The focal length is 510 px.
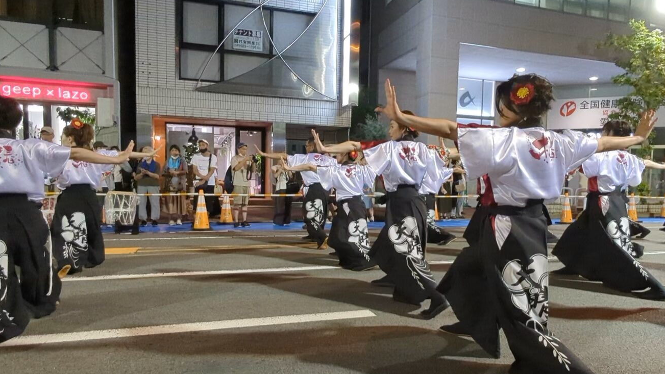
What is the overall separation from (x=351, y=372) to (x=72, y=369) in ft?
6.16

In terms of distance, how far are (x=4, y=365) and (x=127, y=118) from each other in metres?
14.3

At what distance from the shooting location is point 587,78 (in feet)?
74.5

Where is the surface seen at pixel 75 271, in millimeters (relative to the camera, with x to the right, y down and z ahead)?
(-3309, 1102, 6665)

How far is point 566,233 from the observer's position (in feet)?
21.7

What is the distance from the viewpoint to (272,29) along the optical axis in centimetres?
1766

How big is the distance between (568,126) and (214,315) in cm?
2326

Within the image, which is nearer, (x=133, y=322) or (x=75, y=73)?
(x=133, y=322)

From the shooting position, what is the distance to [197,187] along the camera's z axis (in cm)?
1386

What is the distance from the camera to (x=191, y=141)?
56.6 feet

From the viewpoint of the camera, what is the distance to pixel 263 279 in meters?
6.39

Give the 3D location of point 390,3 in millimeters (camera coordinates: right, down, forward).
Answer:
(2444, -7564, 21735)

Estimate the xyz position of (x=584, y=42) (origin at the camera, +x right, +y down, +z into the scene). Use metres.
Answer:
(9.61, -5.50, 19.61)

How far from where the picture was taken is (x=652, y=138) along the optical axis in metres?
22.1

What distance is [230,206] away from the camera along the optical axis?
1350 centimetres

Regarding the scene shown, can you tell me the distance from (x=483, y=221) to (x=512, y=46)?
17.1 m

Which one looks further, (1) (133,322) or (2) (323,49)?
(2) (323,49)

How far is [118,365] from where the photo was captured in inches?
138

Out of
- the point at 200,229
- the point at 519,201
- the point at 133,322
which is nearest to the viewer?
the point at 519,201

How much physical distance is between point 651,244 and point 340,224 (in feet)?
24.0

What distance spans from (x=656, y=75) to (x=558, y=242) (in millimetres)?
14159

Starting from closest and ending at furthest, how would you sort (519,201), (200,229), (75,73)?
(519,201), (200,229), (75,73)

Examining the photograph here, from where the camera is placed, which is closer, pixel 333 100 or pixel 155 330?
pixel 155 330
